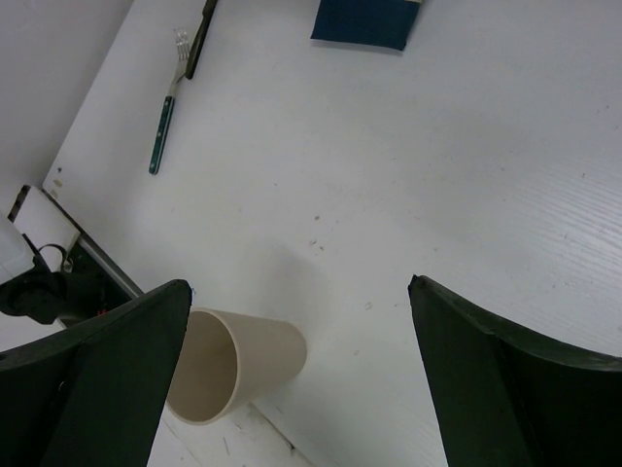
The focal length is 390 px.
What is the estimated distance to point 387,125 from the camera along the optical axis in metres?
0.393

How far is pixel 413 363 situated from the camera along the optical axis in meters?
0.342

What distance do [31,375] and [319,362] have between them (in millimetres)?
339

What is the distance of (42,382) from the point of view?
69 millimetres

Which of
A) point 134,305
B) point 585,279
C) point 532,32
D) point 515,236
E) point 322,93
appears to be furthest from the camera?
point 322,93

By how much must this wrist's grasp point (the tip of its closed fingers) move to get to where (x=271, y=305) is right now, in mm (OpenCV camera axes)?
(-40, 56, 273)

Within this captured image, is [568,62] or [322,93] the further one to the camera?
[322,93]

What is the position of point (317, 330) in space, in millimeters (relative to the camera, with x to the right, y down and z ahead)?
(5, 96, 392)

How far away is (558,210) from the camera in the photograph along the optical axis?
12.21 inches

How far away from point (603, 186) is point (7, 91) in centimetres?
81.3

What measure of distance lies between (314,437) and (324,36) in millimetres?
435

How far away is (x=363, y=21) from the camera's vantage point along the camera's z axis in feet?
1.317

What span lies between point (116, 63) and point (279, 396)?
60.4cm

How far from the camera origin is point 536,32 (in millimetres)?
342

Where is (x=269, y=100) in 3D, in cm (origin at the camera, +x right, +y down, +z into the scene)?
(-5.3, -16.7, 47.3)

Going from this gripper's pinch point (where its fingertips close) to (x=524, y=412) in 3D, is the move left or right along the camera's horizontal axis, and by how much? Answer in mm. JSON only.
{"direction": "right", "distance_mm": 44}

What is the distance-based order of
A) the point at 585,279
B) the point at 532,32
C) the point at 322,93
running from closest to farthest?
the point at 585,279, the point at 532,32, the point at 322,93

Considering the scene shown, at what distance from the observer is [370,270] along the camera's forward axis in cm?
37.6

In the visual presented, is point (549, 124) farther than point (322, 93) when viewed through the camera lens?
No

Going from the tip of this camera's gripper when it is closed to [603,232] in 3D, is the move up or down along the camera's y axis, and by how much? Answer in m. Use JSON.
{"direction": "up", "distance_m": 0.023}

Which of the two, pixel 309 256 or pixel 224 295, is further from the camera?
pixel 224 295

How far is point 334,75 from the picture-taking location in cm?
43.3

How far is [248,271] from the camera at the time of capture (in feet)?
1.458

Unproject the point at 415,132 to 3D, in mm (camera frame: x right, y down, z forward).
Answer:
(101, -102, 378)

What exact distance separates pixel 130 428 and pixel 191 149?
1.543ft

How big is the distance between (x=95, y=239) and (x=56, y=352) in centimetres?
58.4

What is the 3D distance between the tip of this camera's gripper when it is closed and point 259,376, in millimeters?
179
